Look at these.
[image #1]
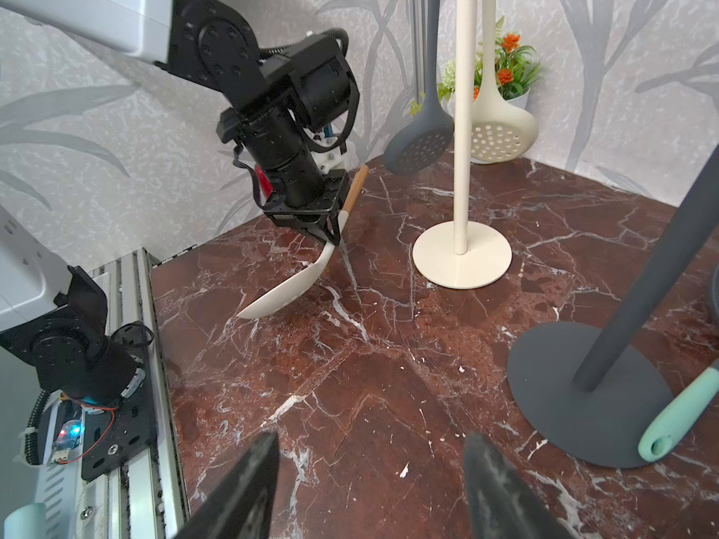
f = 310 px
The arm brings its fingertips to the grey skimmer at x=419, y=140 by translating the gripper 61 mm right, 50 mm up and 348 mm forward.
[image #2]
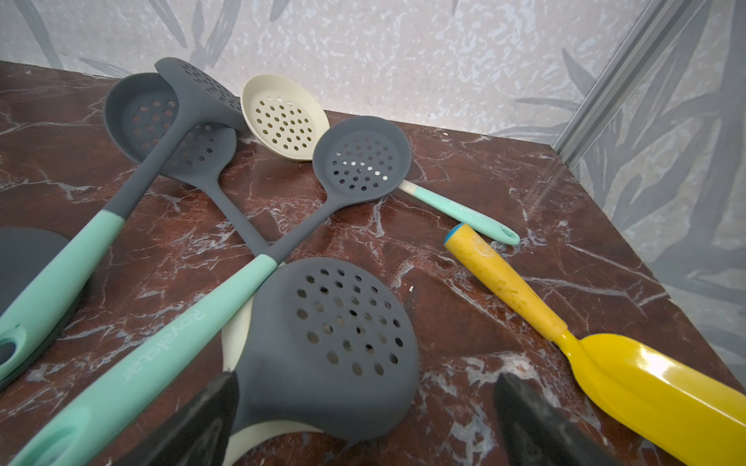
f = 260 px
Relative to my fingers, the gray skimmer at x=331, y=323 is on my left.
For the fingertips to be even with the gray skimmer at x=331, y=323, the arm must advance 39 mm.
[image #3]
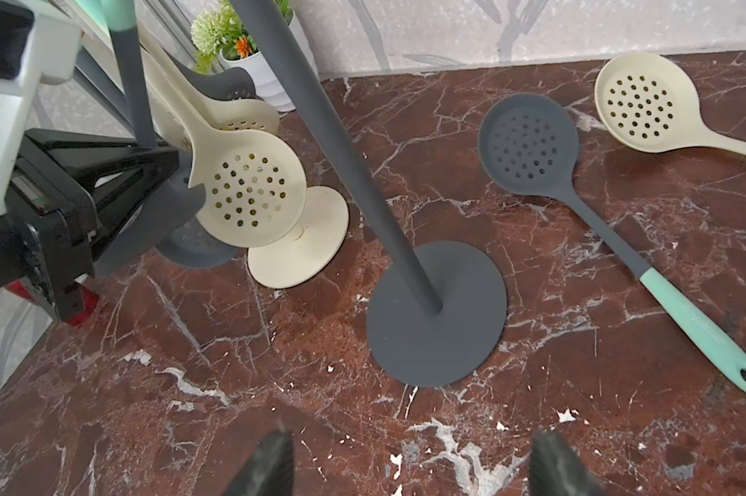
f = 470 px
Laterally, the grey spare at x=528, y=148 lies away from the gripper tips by 125 mm right.
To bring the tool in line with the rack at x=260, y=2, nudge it left.
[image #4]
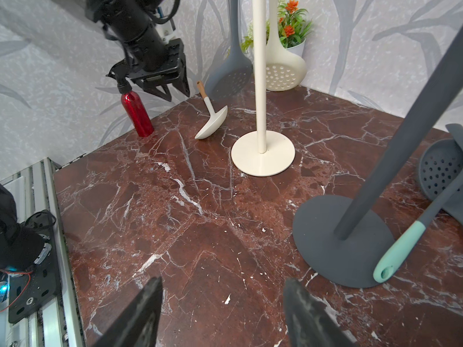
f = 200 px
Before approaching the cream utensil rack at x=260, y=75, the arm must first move 62 mm right and 81 mm up.
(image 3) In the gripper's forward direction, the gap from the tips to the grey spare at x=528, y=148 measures 401 mm.
